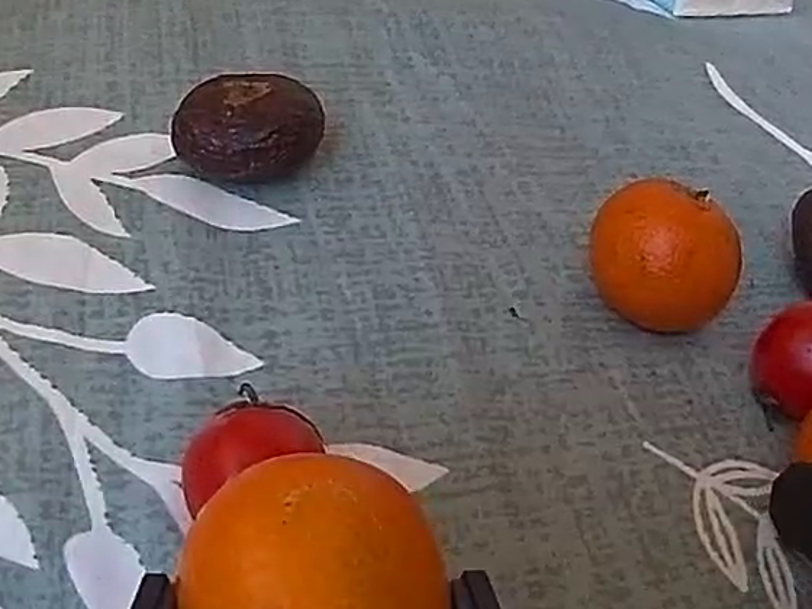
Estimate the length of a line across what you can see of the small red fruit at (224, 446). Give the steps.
Real size ≈ 2.2 cm
Endpoints: (181, 467), (296, 412)
Size in pixels = sqrt((296 - 181)^2 + (467 - 412)^2) = 127 px
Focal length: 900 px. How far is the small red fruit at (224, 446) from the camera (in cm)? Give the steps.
Depth = focal length * real size / size in pixels = 900 * 2.2 / 127 = 15.6 cm
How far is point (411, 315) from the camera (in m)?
0.204
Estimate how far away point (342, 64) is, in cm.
27.1
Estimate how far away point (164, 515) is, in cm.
16.2
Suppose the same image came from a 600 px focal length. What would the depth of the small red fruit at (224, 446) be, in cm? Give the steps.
Depth = focal length * real size / size in pixels = 600 * 2.2 / 127 = 10.4 cm
